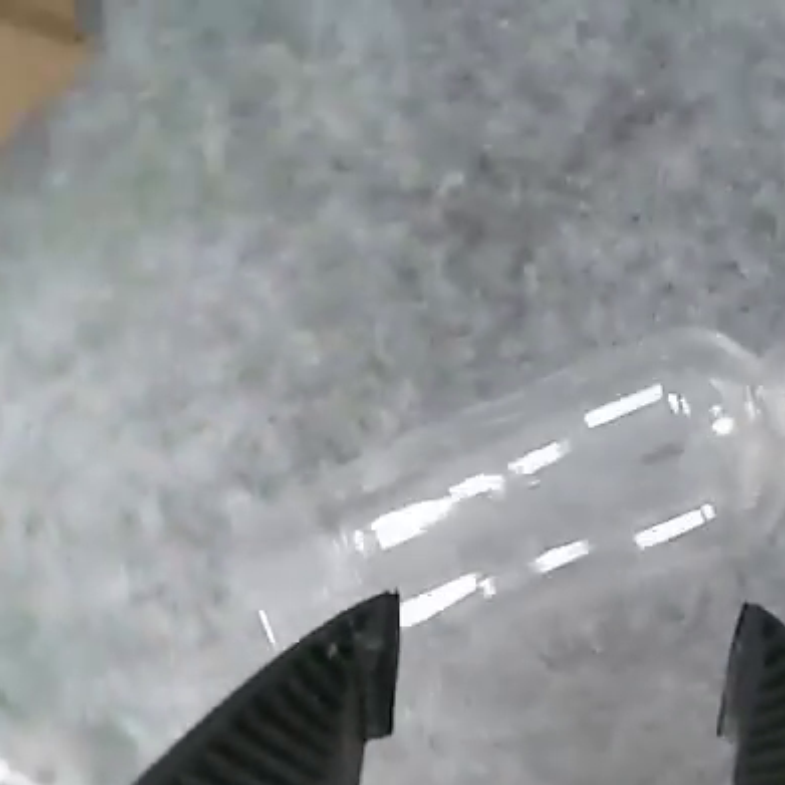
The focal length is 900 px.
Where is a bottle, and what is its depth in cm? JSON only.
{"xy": [649, 460], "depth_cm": 18.4}
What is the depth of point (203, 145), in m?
0.173
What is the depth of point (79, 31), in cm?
16.9
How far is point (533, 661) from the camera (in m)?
0.201
